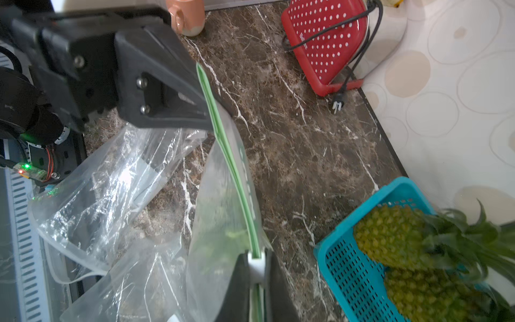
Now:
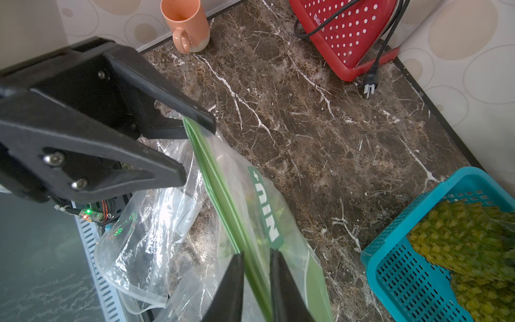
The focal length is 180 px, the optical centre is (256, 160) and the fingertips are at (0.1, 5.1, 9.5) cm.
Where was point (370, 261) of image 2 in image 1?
[320, 249]
